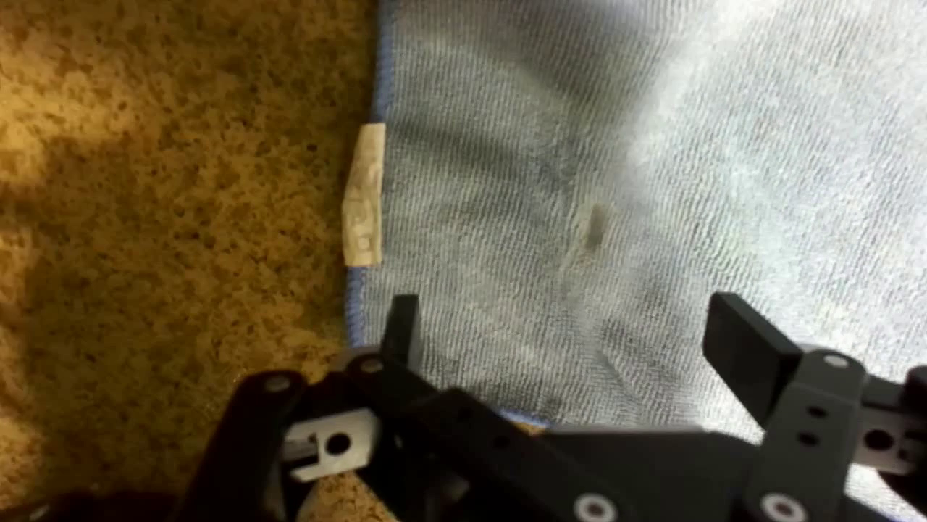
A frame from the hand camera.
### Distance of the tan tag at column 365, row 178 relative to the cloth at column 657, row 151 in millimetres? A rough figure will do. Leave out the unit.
98

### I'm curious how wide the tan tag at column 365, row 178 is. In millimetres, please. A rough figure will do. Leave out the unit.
11

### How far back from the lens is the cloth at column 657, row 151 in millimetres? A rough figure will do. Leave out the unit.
179

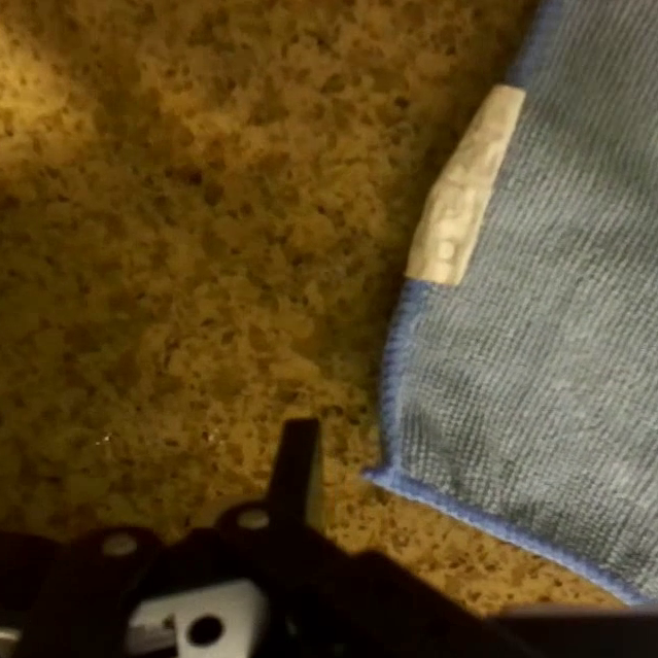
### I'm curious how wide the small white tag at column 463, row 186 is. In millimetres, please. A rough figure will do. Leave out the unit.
12

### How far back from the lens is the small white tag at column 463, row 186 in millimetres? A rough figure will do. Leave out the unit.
169

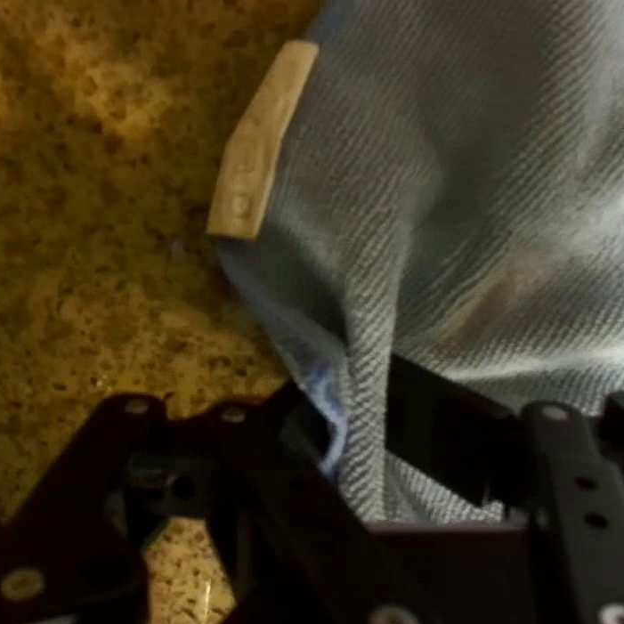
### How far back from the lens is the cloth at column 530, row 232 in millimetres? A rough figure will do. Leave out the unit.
159

